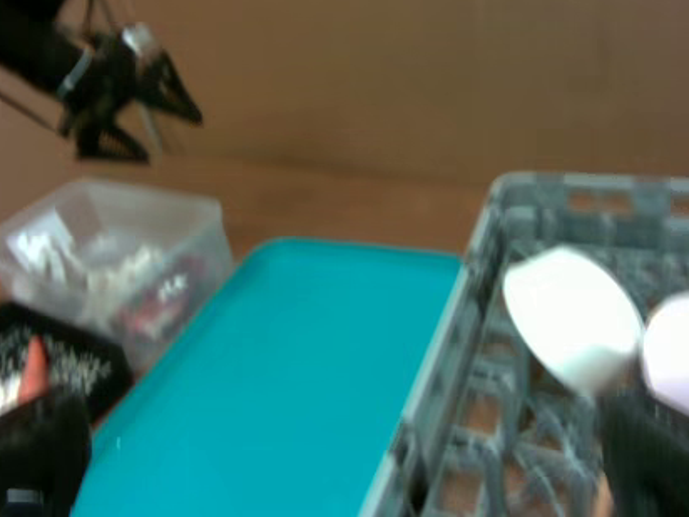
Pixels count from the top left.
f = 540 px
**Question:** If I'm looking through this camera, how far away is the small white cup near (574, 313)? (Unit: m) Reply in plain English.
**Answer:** The distance from the camera to the small white cup near (574, 313) is 0.395 m.

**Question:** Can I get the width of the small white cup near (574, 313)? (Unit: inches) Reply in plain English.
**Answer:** For the small white cup near (574, 313), the width is 4.2 in.

